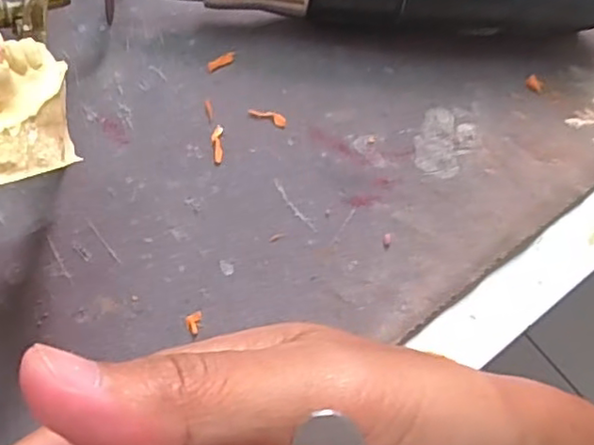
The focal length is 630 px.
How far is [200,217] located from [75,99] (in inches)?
2.41

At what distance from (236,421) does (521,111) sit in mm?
173

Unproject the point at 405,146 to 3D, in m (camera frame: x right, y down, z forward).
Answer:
(0.036, -0.026, 0.226)

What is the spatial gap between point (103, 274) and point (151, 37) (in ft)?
0.295

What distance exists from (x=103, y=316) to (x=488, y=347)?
119 mm

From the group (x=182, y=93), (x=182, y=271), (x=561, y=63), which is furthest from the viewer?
(x=561, y=63)

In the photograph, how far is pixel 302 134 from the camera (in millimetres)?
221

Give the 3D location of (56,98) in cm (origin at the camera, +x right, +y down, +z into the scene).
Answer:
(-5.9, -3.1, 14.9)

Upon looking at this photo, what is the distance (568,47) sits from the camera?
0.831ft

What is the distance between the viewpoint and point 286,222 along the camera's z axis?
208 mm

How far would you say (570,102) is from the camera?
0.802ft

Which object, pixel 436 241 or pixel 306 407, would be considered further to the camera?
pixel 436 241

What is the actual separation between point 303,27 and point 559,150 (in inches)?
3.90

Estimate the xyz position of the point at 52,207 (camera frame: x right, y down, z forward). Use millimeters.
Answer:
(-79, -5, 195)

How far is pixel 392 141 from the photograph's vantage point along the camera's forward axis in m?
0.226

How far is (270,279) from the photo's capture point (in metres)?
0.201

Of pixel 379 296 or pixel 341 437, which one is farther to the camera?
pixel 379 296

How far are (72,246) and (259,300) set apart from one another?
2.41 inches

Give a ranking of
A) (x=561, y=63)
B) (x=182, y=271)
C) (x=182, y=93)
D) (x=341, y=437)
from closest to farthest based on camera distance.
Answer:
(x=341, y=437) → (x=182, y=271) → (x=182, y=93) → (x=561, y=63)

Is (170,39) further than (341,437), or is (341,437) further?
(170,39)

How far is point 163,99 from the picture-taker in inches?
8.50

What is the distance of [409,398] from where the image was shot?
12.4 cm

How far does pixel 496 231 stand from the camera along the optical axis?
0.219 metres
